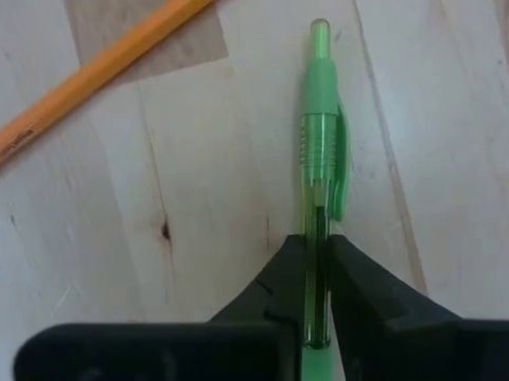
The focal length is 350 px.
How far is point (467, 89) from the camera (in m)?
0.089
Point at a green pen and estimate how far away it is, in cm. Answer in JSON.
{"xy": [325, 149], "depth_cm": 8.6}
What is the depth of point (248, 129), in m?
0.088
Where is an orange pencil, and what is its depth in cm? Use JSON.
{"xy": [72, 91], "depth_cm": 8.0}
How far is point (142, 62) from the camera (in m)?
0.085
